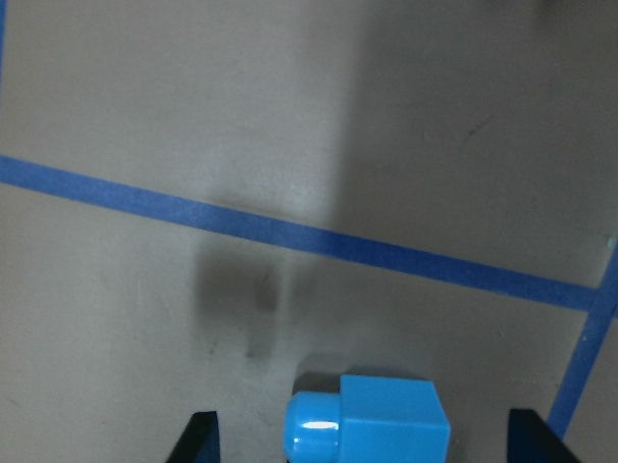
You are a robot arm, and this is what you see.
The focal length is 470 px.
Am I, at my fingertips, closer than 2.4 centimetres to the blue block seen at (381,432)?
Yes.
